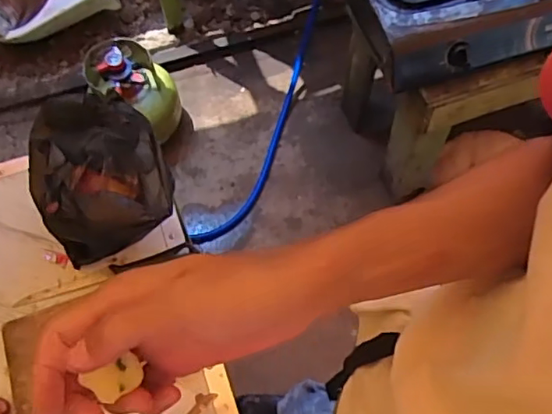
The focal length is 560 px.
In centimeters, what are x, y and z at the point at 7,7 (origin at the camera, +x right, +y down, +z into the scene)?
(-83.2, -62.0, 174.9)

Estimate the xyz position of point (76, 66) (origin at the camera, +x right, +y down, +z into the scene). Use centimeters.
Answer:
(-62.2, -43.8, 175.5)

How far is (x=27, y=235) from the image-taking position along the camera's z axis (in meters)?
0.765

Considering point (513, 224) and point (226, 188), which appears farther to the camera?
point (226, 188)

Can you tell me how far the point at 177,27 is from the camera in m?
1.792

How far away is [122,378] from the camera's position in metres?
0.288

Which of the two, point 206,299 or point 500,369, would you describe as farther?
point 500,369

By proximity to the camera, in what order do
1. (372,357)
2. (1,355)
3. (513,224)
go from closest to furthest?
(513,224) < (372,357) < (1,355)

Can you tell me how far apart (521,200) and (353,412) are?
0.810 feet

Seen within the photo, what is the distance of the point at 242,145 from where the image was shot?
1689 millimetres

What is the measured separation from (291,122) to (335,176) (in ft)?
0.749

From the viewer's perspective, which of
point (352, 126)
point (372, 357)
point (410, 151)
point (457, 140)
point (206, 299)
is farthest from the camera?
point (352, 126)

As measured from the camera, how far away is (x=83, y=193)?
66.4cm

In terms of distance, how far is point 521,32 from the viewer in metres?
1.121

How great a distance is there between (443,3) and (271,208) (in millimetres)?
714

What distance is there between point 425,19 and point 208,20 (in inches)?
36.51

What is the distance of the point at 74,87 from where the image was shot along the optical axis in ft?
5.703

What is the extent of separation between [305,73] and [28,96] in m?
0.835

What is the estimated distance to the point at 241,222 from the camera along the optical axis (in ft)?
5.149

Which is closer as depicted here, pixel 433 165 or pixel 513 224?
pixel 513 224

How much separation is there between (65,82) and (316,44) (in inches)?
30.79

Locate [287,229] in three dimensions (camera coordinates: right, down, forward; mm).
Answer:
(31, 63, 1547)

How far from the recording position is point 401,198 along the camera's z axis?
1504mm
